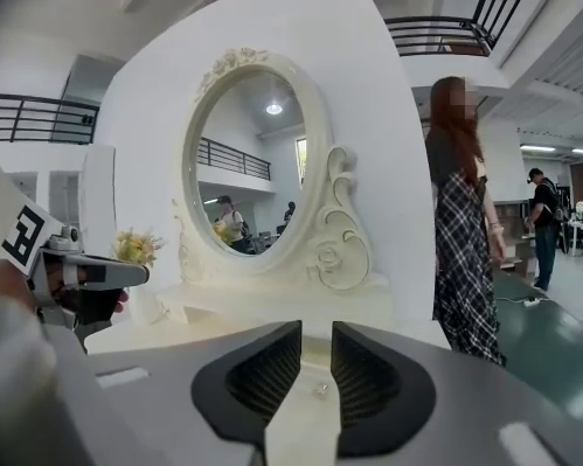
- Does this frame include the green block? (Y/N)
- N.
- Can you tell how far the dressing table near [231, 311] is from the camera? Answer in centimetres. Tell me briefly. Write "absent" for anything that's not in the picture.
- Somewhere near 40.3cm.
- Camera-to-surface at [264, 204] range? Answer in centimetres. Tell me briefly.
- It's 49.2cm away.
